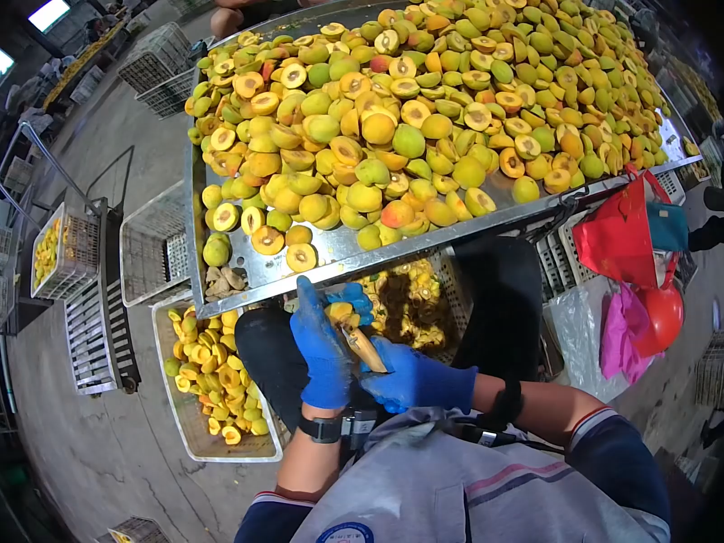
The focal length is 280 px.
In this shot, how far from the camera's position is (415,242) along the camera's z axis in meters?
0.482

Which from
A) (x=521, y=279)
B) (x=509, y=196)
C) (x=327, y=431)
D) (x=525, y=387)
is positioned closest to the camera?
(x=525, y=387)

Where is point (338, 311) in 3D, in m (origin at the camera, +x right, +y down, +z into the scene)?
(-0.028, 0.047, 0.330)

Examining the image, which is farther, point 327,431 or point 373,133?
point 373,133

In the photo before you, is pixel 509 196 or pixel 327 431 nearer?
pixel 327 431

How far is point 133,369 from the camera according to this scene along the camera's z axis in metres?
1.011

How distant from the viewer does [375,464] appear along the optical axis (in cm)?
25.8

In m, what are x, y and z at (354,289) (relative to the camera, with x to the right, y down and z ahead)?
(-0.009, 0.021, 0.338)

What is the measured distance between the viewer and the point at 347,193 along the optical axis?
0.498m

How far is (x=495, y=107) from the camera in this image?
0.492 meters

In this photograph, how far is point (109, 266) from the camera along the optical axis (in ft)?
3.972

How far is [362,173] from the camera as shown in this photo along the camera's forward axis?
45.1 cm

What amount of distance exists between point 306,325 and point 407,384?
0.131 metres

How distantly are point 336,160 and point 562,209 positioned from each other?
50.1 cm

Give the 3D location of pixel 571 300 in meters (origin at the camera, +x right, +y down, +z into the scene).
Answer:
(0.581, 0.077, 0.607)

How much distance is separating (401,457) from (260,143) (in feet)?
1.849

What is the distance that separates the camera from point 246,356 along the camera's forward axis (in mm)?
432

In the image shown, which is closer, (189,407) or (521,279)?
(521,279)

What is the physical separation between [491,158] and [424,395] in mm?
488

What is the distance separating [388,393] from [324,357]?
3.32 inches

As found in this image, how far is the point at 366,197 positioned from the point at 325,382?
0.309 m

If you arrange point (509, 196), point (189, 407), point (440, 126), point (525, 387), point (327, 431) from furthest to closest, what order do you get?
point (189, 407), point (509, 196), point (440, 126), point (327, 431), point (525, 387)

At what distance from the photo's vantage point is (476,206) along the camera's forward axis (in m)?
0.482
